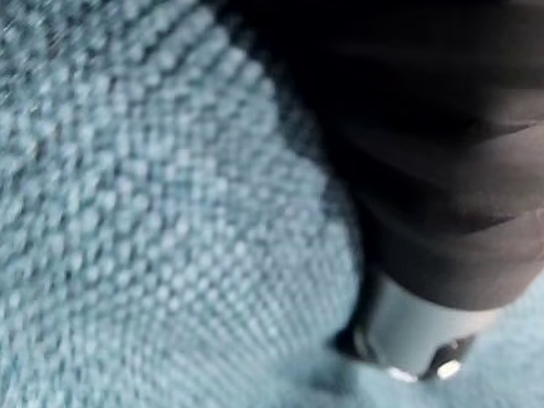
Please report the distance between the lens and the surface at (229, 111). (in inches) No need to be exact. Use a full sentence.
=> From where the picture was taken, the surface at (229, 111) is about 3 in away.
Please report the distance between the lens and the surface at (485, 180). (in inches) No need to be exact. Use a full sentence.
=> From where the picture was taken, the surface at (485, 180) is about 3 in away.
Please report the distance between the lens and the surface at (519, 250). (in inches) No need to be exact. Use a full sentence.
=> From where the picture was taken, the surface at (519, 250) is about 3 in away.
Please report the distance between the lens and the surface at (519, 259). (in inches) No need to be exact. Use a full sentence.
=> From where the picture was taken, the surface at (519, 259) is about 3 in away.
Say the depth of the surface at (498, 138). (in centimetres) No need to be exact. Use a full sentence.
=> The camera sees the surface at (498, 138) at a depth of 6 cm.
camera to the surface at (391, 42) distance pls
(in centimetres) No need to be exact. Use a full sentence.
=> The surface at (391, 42) lies at roughly 7 cm from the camera.
